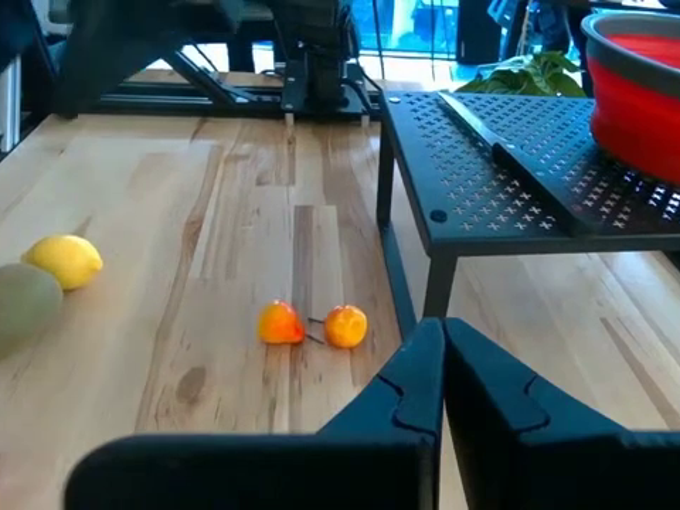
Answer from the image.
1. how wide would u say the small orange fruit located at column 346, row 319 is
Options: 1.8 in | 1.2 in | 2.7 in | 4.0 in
1.2 in
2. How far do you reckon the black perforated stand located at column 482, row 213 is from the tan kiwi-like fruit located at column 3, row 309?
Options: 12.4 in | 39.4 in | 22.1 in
12.4 in
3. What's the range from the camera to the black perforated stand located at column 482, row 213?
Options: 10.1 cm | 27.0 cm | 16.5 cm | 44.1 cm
27.0 cm
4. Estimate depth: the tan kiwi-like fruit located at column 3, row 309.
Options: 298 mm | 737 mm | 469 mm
298 mm
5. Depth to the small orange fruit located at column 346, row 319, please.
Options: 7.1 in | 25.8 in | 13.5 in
13.5 in
